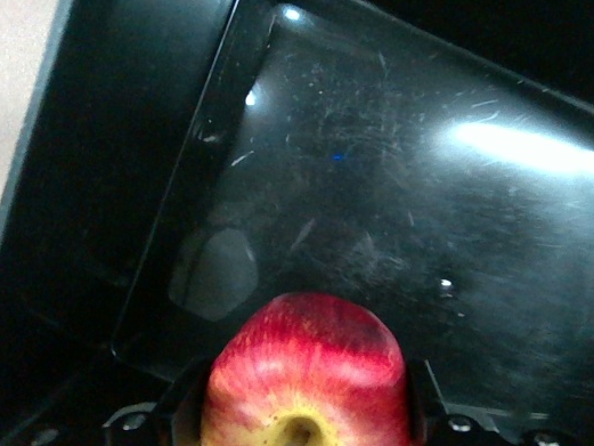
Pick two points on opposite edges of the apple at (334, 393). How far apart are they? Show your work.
True size: about 6.2 cm
Opposite edges: (205, 393), (407, 393)
Size in pixels = 407 - 205 = 202 px
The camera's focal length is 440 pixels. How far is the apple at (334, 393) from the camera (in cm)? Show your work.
Depth = focal length * true size / size in pixels = 440 * 6.2 / 202 = 13.5 cm
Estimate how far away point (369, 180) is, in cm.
21.9
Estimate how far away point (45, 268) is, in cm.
15.3
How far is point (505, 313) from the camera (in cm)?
22.8
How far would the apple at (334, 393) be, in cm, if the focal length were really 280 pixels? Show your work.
Depth = focal length * true size / size in pixels = 280 * 6.2 / 202 = 8.6 cm
